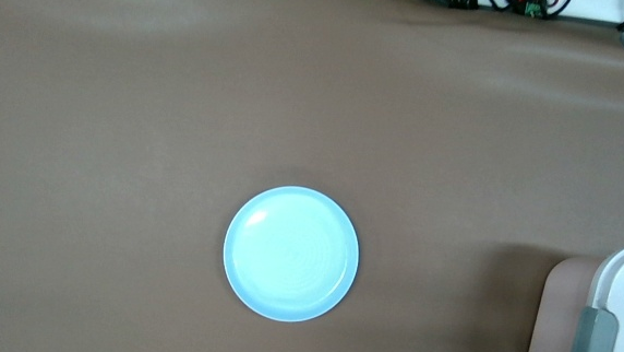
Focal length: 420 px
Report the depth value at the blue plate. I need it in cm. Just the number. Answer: 59.6
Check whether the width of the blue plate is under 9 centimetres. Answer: nope
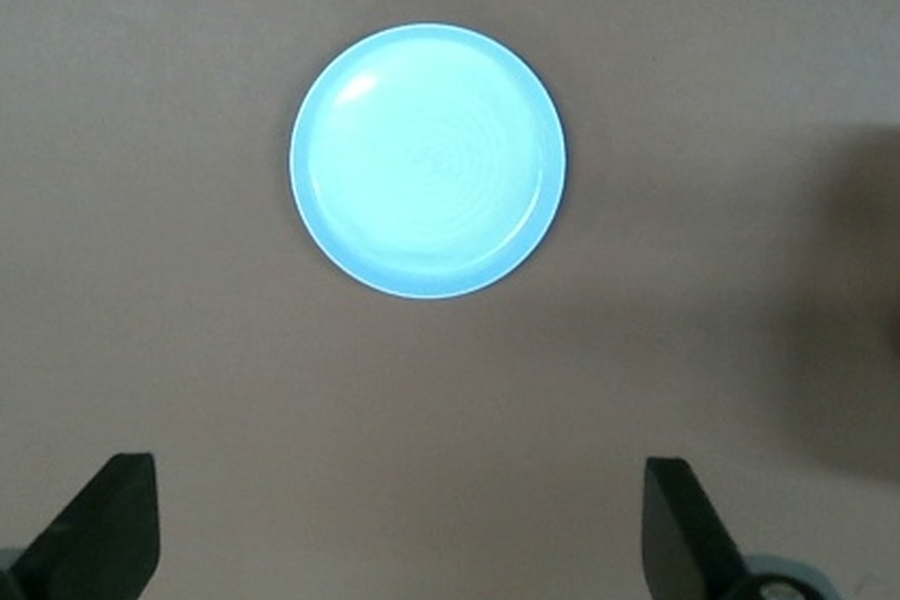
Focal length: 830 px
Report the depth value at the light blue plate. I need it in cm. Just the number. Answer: 57.1
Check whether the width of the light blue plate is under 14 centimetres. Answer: nope
